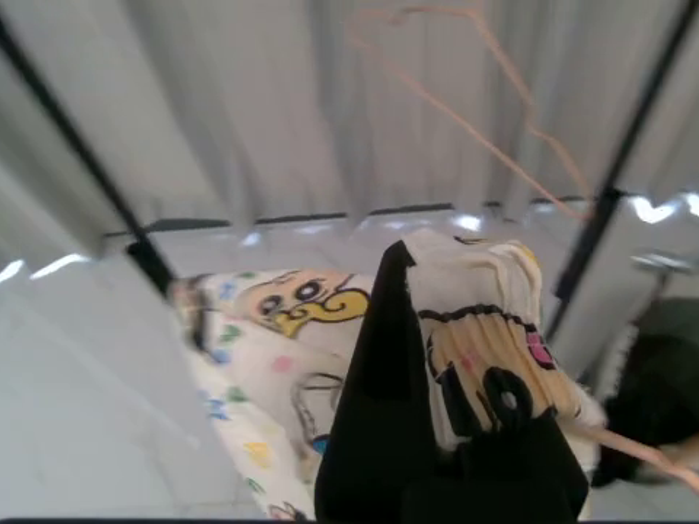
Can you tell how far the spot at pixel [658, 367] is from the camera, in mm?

It's 1166 mm away.

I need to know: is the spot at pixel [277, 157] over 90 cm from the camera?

yes

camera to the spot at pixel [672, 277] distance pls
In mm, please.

I'd estimate 950 mm.

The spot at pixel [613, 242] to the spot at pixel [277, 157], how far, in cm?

Approximately 113.4 cm.

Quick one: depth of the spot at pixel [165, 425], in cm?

It's 131.7 cm away.

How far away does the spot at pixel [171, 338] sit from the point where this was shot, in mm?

I'd say 1478 mm.

